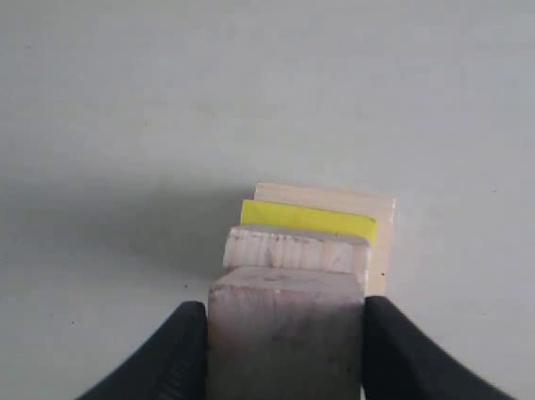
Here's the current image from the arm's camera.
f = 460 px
Straight-line range from the fingertips to the large block at (x=284, y=378): 0.6 inches.
